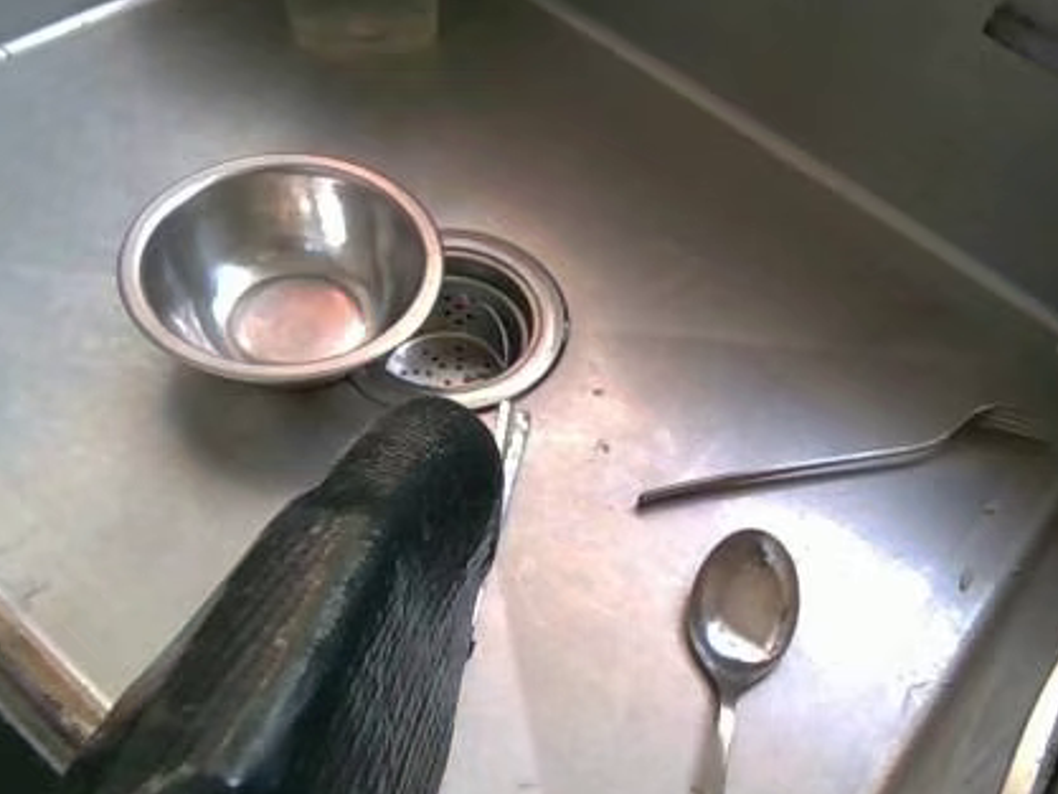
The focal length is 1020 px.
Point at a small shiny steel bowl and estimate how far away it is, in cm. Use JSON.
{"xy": [280, 270], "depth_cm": 43.9}
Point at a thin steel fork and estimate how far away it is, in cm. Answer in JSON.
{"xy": [835, 460], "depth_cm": 43.6}
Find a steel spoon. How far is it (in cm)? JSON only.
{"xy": [729, 673], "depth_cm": 37.3}
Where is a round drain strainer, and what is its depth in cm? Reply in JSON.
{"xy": [468, 313], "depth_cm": 46.3}
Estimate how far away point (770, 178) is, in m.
0.528
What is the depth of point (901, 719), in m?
0.370
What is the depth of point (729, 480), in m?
0.424
